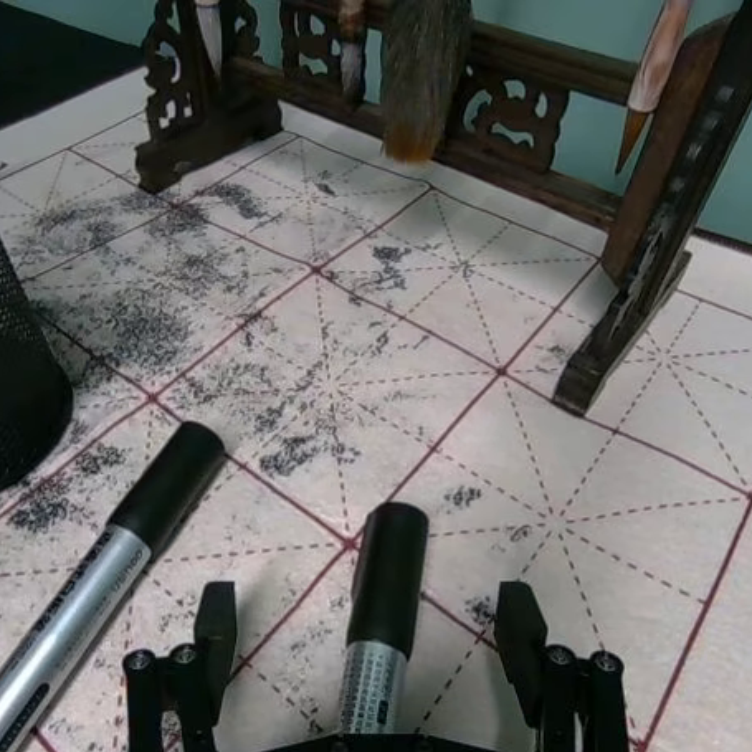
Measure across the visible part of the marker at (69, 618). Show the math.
Physical size ~ 1.6 cm
Edges: (49, 603), (94, 636)
Apparent size = sqrt((94 - 49)**2 + (636 - 603)**2) = 56 px
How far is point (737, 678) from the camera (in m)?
0.182
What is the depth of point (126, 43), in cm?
50.2
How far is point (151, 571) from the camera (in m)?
0.207
